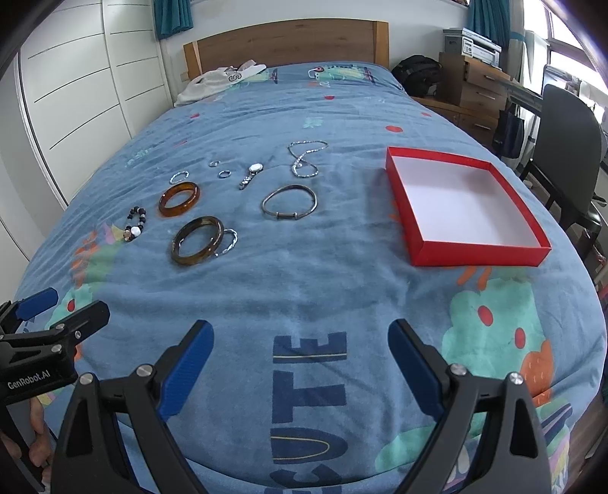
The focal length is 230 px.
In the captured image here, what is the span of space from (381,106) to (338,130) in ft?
1.084

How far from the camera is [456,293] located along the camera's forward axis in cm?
19.3

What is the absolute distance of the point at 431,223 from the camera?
0.254 m

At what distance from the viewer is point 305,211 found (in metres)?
0.279

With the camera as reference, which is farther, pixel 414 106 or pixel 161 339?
pixel 414 106

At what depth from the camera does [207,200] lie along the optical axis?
325mm

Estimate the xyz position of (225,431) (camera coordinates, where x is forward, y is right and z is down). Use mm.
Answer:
(140, -59, 139)

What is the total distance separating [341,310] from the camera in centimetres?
19.9

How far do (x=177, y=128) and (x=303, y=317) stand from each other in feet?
2.674

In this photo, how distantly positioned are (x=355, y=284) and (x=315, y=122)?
475 millimetres

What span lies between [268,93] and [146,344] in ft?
3.508

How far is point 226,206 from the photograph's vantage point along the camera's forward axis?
30.7 cm

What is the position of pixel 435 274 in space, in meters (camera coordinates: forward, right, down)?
(0.208, 0.136, 0.019)

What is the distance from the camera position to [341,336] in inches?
7.22

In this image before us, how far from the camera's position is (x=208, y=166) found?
0.395m

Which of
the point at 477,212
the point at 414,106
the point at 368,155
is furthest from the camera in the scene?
the point at 414,106

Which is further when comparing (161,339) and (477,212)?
(477,212)

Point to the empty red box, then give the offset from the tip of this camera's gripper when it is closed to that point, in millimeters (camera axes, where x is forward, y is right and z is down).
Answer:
[474,250], offset (59, 175, -42)
